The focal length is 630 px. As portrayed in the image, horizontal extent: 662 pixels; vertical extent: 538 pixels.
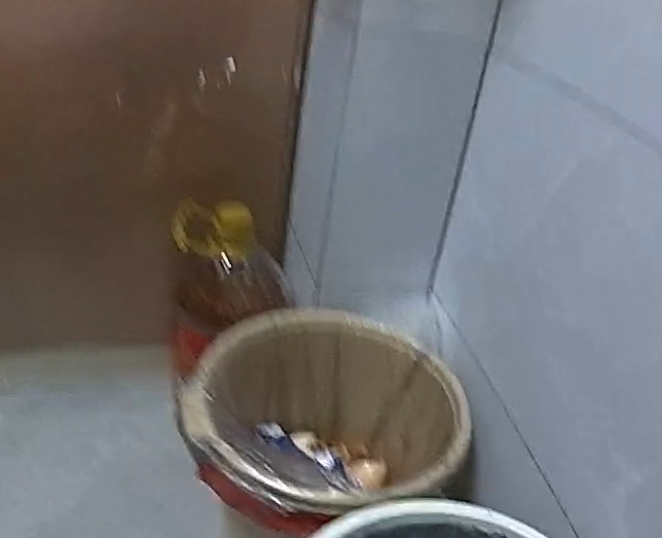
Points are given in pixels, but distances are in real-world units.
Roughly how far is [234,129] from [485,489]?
52.3 cm

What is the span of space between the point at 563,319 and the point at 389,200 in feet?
0.833

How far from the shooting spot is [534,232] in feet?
1.799

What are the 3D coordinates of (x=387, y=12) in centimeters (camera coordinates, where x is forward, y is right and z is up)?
(57.4, 5.2, 24.9)

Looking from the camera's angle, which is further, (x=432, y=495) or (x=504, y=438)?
(x=504, y=438)

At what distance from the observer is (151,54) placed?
0.707 meters

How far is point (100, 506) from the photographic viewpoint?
76.2 centimetres

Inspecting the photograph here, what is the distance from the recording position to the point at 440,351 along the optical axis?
726 millimetres

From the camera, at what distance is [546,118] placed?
52.6cm

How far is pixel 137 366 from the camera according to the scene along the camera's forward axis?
0.942 metres

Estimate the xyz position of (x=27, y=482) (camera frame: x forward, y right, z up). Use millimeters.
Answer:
(771, -428, -281)

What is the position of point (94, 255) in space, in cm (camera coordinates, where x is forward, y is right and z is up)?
(82.5, -32.2, 2.7)

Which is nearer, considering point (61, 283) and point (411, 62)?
point (411, 62)

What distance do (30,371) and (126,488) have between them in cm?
25.9

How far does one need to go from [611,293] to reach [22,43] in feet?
2.214

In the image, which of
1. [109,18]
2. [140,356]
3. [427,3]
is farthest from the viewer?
[140,356]

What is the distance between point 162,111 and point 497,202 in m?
0.412

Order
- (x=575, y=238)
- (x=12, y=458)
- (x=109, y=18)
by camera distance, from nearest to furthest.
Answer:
1. (x=575, y=238)
2. (x=109, y=18)
3. (x=12, y=458)

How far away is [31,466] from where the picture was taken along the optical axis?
798 millimetres

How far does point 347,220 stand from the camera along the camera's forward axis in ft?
2.269

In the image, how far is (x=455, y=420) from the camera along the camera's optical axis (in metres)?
0.606

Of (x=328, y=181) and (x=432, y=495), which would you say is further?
(x=328, y=181)

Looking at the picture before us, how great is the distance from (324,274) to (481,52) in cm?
30.3
